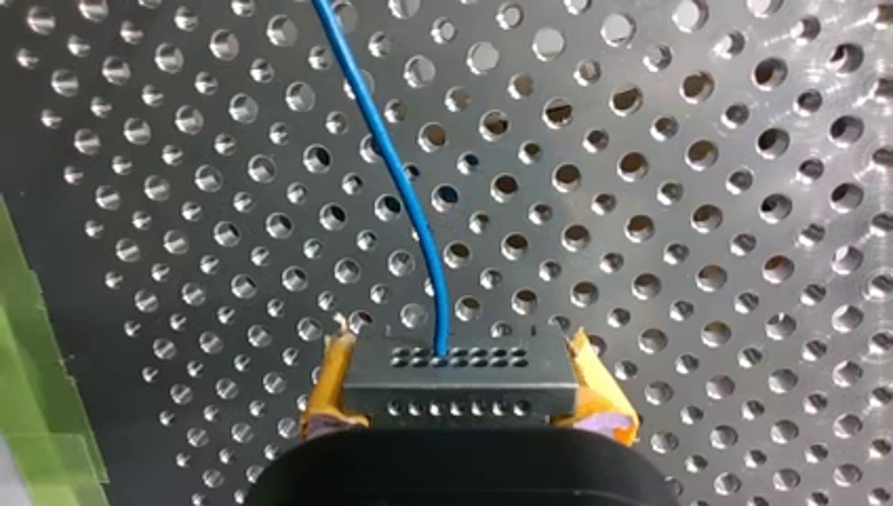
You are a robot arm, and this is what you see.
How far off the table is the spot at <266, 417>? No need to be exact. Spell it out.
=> Zero centimetres
